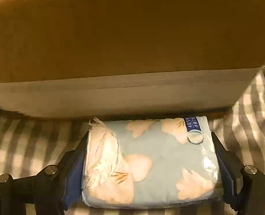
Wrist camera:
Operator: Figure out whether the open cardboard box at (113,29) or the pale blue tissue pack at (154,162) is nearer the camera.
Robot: open cardboard box
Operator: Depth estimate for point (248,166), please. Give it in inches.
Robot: 2.7
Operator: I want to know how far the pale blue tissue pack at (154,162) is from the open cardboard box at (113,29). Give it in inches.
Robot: 2.5
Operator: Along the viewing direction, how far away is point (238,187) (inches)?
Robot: 2.4
